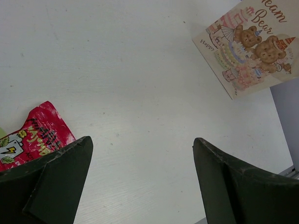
[request] quick check: the pink packet @ (29, 140) left or right of the tool tip
[reply] Left, judging by the image.
[request] Give the along-axis distance from the fingertip plane to the pink packet @ (29, 140). I need it in mm. No need to be exact.
[reply] The pink packet @ (29, 140) is 56 millimeters ahead.
